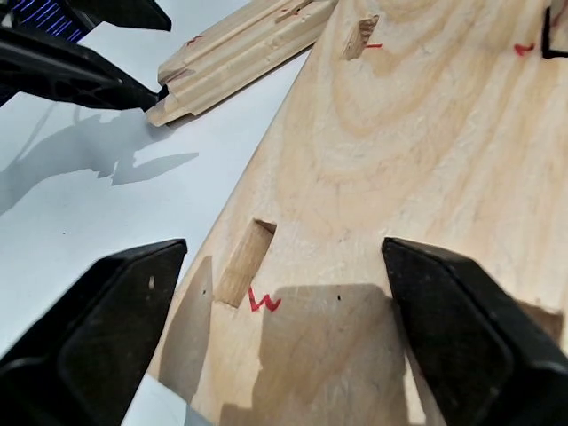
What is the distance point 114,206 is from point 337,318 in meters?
0.189

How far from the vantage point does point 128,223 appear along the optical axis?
191mm

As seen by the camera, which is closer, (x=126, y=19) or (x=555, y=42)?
(x=555, y=42)

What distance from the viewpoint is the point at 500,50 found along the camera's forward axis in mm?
114

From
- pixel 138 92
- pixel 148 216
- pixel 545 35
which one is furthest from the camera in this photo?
pixel 148 216

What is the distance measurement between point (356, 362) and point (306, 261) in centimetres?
3.8

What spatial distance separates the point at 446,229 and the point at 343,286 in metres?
0.041

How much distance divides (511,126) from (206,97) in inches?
7.41

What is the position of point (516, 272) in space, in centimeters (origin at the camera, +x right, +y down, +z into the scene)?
(7.1, 1.3, 8.2)

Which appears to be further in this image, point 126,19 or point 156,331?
point 126,19

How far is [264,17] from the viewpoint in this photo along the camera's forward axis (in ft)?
0.668

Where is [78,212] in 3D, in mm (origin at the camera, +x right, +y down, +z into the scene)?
(-162, -13, 213)

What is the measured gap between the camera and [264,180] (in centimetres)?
12.5

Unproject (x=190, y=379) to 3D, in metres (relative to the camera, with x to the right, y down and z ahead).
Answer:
(-0.033, 0.053, 0.096)

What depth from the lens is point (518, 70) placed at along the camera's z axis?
0.352 ft

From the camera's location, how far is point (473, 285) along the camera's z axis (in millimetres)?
60

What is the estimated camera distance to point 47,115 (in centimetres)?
30.8

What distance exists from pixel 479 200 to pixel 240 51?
0.185m

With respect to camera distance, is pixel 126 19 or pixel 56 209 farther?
pixel 56 209

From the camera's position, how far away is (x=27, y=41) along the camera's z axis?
11.8 cm

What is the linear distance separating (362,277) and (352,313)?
1.3 centimetres

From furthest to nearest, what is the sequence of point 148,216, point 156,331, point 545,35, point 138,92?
point 148,216 > point 138,92 > point 545,35 > point 156,331

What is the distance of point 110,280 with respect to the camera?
6.3cm
